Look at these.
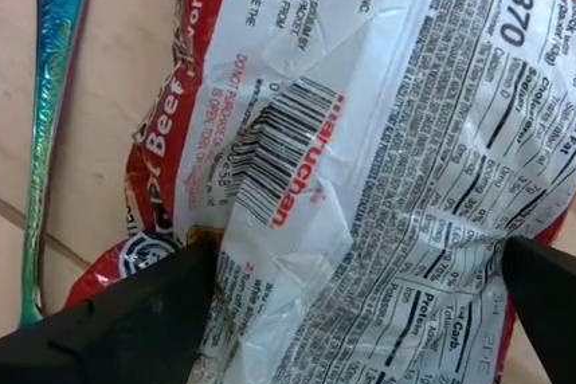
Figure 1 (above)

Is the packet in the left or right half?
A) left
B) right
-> B) right
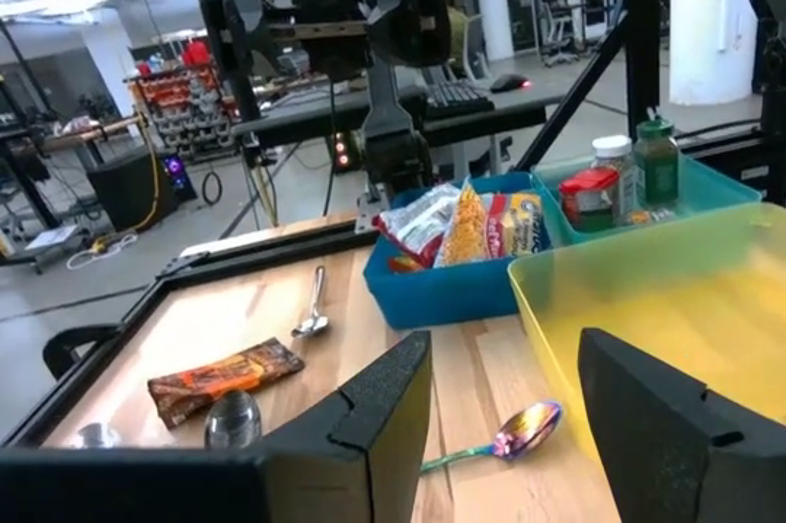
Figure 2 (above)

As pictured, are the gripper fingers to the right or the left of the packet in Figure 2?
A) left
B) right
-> B) right
